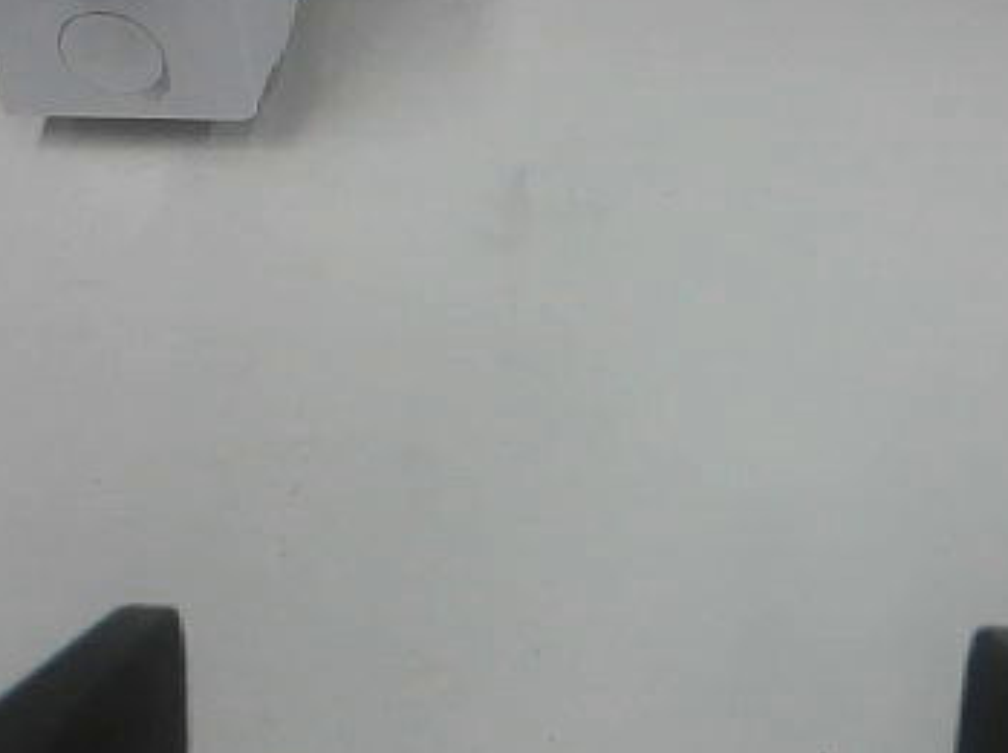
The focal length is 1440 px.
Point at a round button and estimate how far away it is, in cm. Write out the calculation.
Pixel: (108, 50)
Edges: (62, 53), (163, 53)
Apparent size = 163 − 62 = 101 px
Physical size ≈ 3.5 cm
Depth = focal length × physical size / apparent size = 1440 × 3.5 / 101 = 49.9 cm
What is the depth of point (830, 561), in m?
0.411
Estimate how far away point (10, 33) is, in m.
0.497
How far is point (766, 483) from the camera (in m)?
0.429
